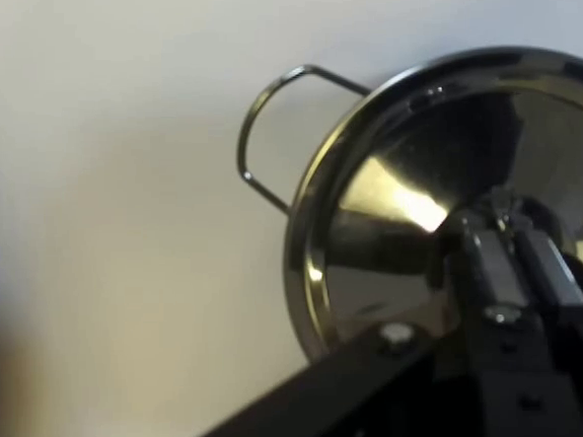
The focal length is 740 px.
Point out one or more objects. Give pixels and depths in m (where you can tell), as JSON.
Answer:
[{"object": "small lid handle", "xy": [502, 199], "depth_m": 0.176}, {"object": "wire side handle", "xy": [304, 70]}]

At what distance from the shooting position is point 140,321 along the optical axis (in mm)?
249

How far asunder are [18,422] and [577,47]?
218 millimetres

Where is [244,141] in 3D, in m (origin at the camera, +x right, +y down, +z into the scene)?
(-0.014, -0.024, 0.231)

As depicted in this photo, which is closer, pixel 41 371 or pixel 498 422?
pixel 498 422

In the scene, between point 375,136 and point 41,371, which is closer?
point 375,136

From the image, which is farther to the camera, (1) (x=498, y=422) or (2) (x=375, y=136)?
(2) (x=375, y=136)

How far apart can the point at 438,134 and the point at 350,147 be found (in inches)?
0.86

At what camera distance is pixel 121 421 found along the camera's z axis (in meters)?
0.258

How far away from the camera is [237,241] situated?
24.0 cm

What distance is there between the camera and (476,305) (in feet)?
0.442

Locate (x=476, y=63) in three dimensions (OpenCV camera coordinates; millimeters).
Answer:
(44, -37, 174)

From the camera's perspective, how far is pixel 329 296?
189 millimetres

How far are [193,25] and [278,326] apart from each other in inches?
3.88

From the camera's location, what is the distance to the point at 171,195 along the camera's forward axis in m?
0.238

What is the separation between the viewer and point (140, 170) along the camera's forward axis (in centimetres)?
23.7

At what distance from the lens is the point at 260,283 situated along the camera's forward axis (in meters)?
0.243
